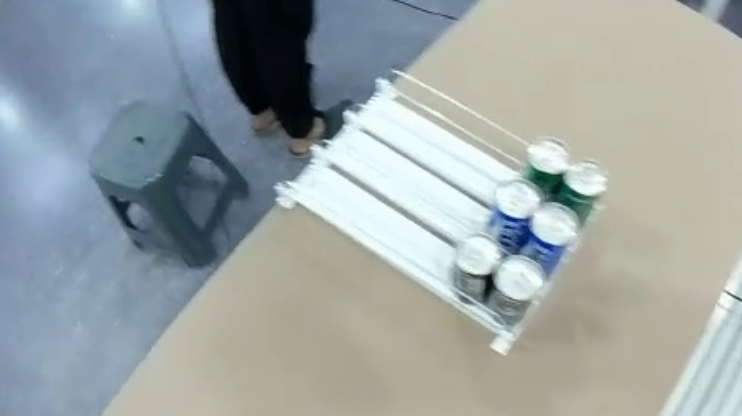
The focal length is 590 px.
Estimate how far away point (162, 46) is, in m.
2.105
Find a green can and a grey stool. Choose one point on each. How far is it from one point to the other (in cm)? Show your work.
Green can: pixel (548, 155), depth ≈ 69.0 cm
Grey stool: pixel (150, 143), depth ≈ 140.8 cm
Offset across the image ≈ 91.1 cm
Depth offset = 140.8 - 69.0 = 71.8 cm
Distance = √(offset across the image² + depth offset²) = √(91.1² + 71.8²) = 116.0 cm
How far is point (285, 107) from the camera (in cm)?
162.4
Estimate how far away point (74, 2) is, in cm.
223.9
